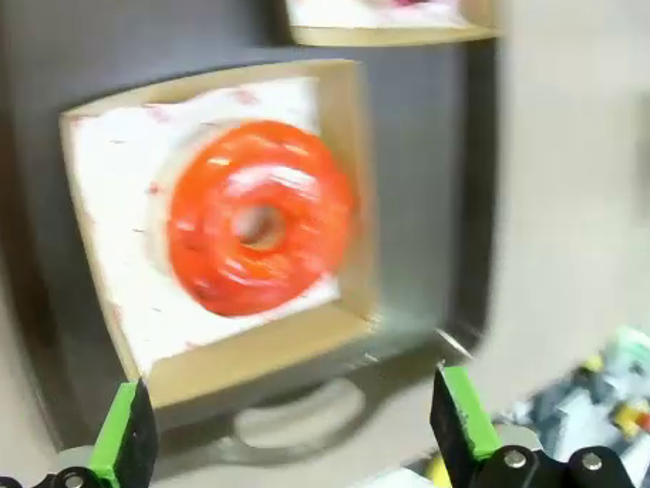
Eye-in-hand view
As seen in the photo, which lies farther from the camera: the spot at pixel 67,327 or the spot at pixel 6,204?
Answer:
The spot at pixel 67,327
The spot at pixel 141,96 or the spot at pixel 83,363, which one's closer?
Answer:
The spot at pixel 141,96
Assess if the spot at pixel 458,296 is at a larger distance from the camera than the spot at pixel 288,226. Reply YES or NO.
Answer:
YES
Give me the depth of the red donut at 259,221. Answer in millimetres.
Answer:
240 mm
